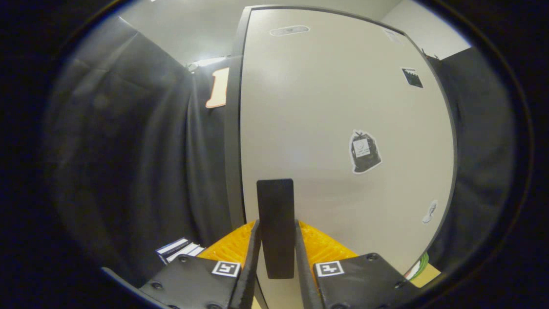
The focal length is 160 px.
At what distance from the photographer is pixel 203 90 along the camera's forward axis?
32.88 inches

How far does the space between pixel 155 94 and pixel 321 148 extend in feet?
2.928

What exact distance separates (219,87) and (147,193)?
0.737 metres

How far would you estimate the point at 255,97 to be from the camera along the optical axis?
6.53 inches

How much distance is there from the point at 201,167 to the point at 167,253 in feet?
1.714

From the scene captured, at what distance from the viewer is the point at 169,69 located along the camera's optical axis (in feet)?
2.186

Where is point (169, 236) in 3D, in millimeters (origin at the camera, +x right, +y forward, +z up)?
(-543, 577, -473)

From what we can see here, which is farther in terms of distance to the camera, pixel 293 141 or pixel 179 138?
pixel 179 138

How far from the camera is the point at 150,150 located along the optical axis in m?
0.605

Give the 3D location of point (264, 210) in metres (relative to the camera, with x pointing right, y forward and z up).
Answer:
(-0.009, 0.128, -0.054)

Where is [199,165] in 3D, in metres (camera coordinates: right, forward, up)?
(-0.393, 0.770, -0.061)

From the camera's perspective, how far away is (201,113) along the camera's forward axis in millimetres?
805

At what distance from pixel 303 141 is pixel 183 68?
3.526ft

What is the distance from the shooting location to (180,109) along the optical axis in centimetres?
79.2

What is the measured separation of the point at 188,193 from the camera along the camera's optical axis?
2.540 ft

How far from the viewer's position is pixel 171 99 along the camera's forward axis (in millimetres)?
723

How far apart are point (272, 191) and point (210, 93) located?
90.5 centimetres

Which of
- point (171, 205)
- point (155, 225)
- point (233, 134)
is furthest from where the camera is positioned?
point (171, 205)

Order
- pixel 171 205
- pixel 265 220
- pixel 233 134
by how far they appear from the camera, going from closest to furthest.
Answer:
pixel 265 220 < pixel 233 134 < pixel 171 205

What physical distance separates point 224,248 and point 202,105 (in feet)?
2.975

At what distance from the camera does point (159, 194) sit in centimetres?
61.6

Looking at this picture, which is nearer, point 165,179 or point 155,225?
point 155,225

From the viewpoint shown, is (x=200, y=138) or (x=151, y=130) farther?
(x=200, y=138)
